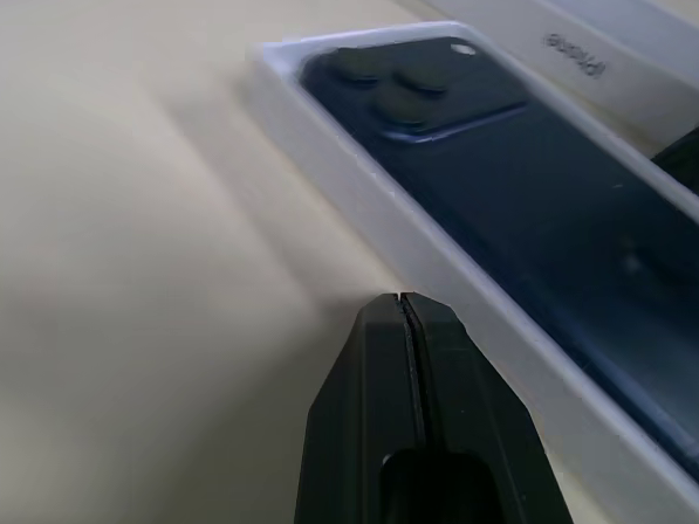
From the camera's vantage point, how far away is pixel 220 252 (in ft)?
0.33

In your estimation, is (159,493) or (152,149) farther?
(152,149)

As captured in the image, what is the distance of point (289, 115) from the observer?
0.394 feet

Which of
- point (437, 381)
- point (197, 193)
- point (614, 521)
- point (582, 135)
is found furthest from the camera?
point (582, 135)

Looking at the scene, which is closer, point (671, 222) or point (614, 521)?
point (614, 521)

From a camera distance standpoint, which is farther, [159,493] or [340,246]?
[340,246]

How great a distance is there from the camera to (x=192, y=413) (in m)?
0.08

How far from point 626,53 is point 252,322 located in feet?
0.63

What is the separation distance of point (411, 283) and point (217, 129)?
66 millimetres

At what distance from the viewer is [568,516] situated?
0.173 ft

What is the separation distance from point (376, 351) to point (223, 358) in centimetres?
3.3

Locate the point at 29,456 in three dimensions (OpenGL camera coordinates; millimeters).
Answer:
(-49, -30, -70)

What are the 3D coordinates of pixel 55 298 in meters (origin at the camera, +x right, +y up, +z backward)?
(-0.055, -0.007, -0.086)

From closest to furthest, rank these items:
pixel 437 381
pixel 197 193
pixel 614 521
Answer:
pixel 437 381
pixel 614 521
pixel 197 193

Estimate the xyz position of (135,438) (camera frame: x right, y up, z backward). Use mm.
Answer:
(-35, -29, -75)

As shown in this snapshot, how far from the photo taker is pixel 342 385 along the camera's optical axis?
68 mm

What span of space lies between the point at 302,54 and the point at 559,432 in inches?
4.41

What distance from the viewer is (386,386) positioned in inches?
2.52

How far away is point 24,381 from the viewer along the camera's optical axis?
0.08 metres

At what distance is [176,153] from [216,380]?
61 mm

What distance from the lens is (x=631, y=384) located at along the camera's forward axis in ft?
0.28

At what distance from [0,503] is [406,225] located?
8.4 centimetres

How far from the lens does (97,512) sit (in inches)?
2.71
